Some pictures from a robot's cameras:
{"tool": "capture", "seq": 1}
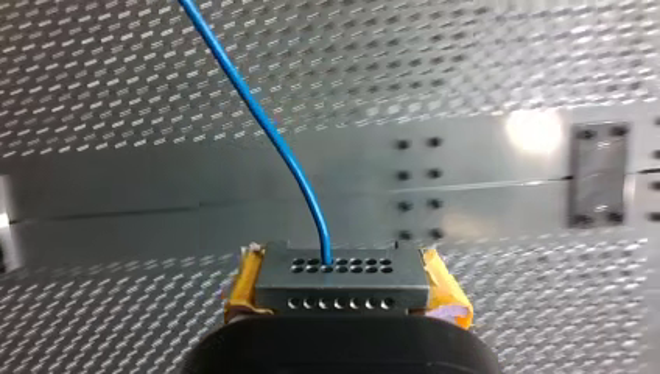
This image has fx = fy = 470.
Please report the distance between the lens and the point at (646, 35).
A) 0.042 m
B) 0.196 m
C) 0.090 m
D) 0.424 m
D
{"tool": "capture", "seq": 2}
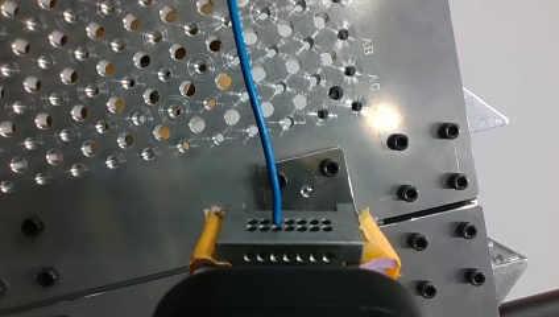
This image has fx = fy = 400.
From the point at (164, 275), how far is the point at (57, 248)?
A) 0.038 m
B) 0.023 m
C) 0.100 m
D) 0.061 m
D
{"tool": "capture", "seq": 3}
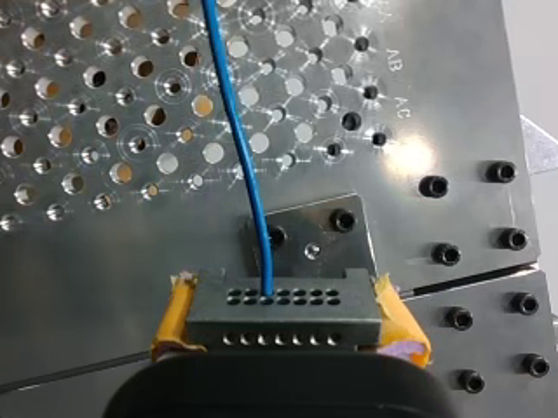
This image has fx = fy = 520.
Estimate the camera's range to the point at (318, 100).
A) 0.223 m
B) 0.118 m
A
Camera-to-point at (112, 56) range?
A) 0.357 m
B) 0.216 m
B
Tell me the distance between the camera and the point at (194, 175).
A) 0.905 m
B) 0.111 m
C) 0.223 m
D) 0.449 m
C
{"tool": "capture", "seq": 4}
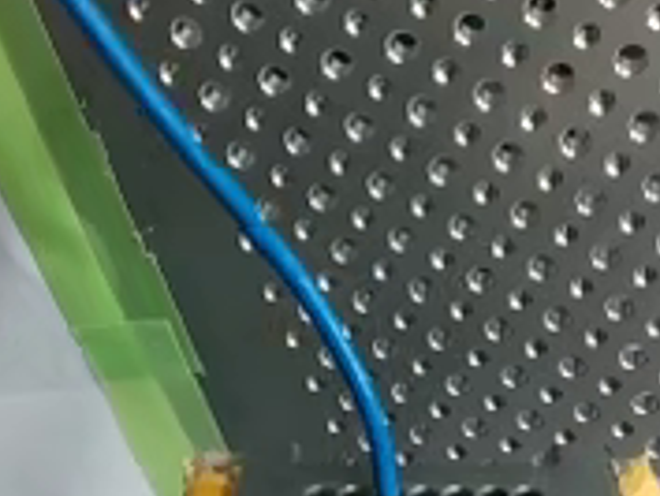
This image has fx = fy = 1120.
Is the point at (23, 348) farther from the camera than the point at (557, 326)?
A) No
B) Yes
B
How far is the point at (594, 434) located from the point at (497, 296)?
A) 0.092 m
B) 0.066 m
B
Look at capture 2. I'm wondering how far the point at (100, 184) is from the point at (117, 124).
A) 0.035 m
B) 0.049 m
A
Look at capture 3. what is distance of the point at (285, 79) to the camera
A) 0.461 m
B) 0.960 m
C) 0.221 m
C
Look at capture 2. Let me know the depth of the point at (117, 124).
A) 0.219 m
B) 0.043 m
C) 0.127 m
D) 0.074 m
A
